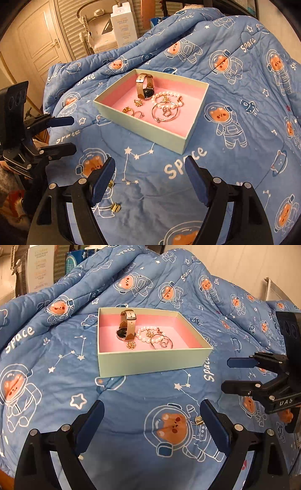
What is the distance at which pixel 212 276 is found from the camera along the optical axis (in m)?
0.480

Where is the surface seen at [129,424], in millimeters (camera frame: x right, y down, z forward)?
(-25, 68, 144)

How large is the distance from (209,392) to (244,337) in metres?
0.465

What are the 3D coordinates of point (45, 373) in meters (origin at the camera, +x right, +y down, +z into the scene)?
(-0.157, 0.010, 0.146)

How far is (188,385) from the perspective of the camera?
0.687 feet

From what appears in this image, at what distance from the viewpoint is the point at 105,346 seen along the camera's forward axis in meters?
0.230

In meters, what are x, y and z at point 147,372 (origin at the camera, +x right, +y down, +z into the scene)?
(-0.006, 0.008, 0.207)

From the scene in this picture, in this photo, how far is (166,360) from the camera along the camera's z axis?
0.660 ft

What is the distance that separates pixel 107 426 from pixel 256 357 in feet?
0.813

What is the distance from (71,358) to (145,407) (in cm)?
14.1

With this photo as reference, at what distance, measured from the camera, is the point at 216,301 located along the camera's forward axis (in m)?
0.449

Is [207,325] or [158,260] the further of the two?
[207,325]

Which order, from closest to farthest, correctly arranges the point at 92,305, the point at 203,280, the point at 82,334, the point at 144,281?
the point at 82,334
the point at 92,305
the point at 144,281
the point at 203,280

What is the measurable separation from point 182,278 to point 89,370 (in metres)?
0.423

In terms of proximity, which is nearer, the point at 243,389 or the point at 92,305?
the point at 243,389

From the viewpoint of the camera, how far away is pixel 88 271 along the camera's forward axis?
0.980 feet

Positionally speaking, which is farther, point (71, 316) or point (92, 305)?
point (92, 305)

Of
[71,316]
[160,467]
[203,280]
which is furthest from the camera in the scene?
[203,280]

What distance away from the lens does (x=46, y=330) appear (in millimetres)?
198

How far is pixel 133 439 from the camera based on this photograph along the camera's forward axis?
13.2cm

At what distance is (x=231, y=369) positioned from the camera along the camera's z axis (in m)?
0.274

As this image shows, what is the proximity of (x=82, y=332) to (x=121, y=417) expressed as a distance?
0.193 metres

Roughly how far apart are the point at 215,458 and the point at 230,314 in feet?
1.913
